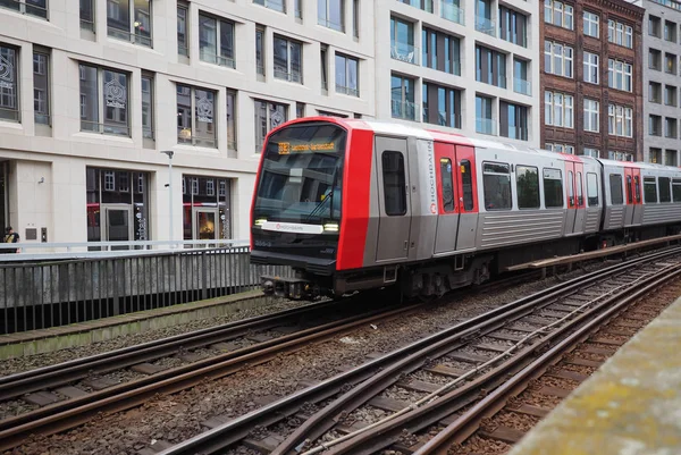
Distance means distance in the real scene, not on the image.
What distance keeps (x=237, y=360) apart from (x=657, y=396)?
22.1ft

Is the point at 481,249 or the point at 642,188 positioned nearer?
the point at 481,249

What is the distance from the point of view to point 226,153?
932 inches

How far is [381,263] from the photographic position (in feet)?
32.7

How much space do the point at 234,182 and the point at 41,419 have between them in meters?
19.0

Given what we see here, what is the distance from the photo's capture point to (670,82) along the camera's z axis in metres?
53.0

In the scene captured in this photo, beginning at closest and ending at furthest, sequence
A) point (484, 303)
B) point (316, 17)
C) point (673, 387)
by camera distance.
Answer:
point (673, 387) < point (484, 303) < point (316, 17)

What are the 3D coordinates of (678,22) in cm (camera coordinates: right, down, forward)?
(3042, -1851, 5394)

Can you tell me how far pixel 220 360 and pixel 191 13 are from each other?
17963 mm

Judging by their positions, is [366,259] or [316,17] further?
[316,17]

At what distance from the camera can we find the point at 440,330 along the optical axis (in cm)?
942

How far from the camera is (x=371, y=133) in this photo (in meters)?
9.66

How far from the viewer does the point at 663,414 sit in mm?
1265

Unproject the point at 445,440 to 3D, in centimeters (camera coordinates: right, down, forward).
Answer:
(89, 180, 506)

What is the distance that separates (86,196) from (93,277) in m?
9.51

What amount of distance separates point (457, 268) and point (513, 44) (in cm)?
2985

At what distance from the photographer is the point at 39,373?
7.35 metres

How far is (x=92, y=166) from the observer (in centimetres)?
1983

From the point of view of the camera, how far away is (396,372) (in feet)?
23.5

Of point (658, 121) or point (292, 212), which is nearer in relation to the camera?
point (292, 212)

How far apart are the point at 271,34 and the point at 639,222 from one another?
52.7 feet

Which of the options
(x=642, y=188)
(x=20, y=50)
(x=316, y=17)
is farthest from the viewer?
(x=316, y=17)

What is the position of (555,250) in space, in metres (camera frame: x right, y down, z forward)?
(6.07, 0.64, 16.91)
